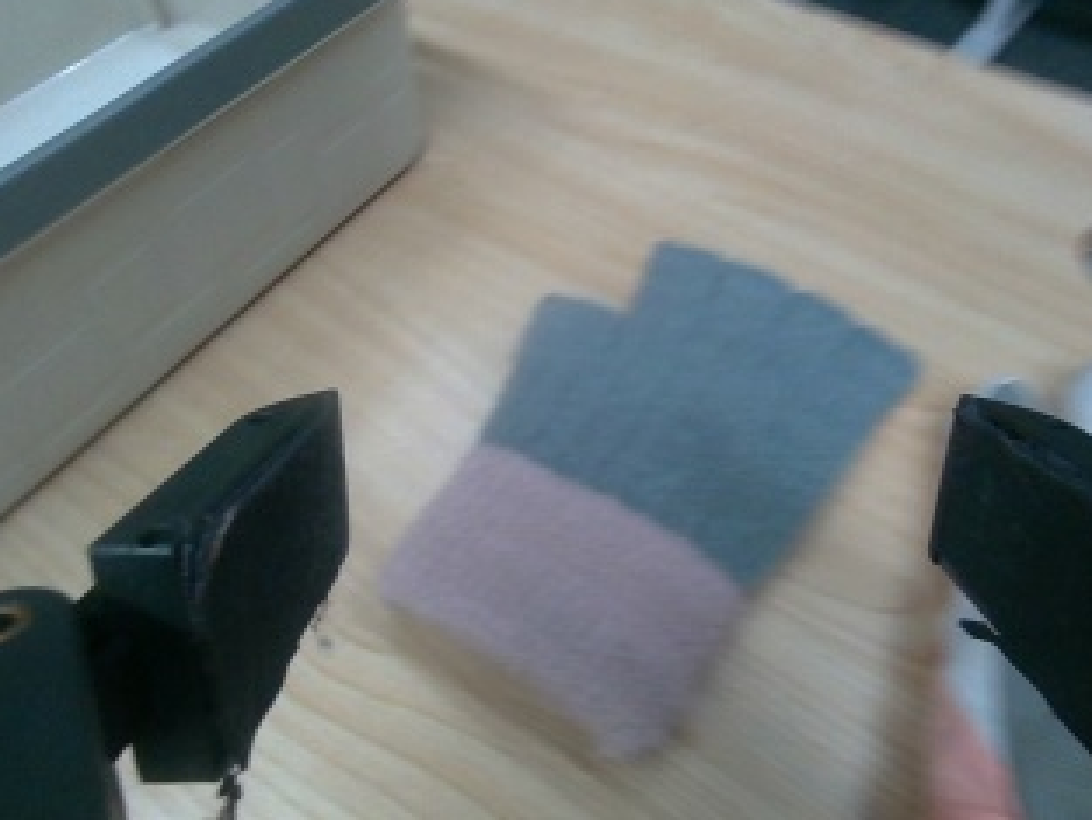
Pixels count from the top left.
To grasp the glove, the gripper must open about 9 cm.
